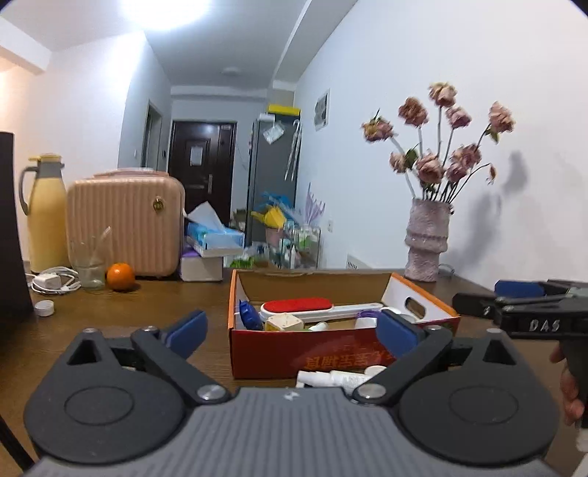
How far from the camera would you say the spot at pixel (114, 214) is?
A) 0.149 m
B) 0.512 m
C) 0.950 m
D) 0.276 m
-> B) 0.512 m
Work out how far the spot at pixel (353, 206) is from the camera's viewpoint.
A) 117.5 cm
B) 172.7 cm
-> B) 172.7 cm
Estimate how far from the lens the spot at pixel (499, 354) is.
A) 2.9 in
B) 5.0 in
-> A) 2.9 in
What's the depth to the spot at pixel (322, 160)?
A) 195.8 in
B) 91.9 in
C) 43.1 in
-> B) 91.9 in
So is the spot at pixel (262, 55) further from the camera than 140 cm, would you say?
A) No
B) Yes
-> B) Yes
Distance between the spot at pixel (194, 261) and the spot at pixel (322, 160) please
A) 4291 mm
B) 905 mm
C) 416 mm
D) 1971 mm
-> D) 1971 mm
